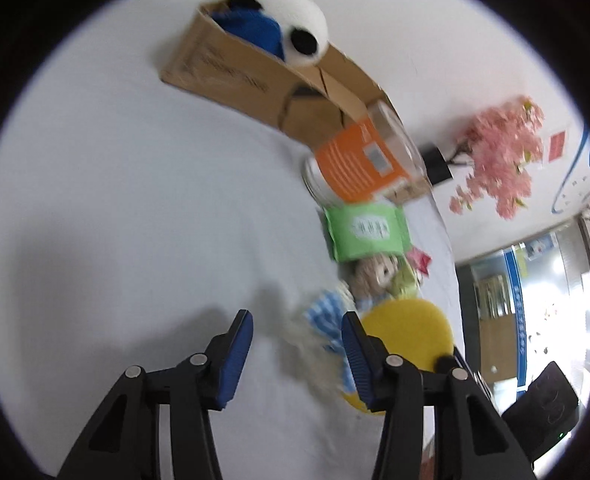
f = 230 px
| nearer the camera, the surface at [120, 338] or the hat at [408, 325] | The surface at [120, 338]. |
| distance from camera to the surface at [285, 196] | 20.4 centimetres. |
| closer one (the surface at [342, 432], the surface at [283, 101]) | The surface at [342, 432]. |
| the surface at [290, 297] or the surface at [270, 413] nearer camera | The surface at [270, 413]. |
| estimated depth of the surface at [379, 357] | 7.5 centimetres. |
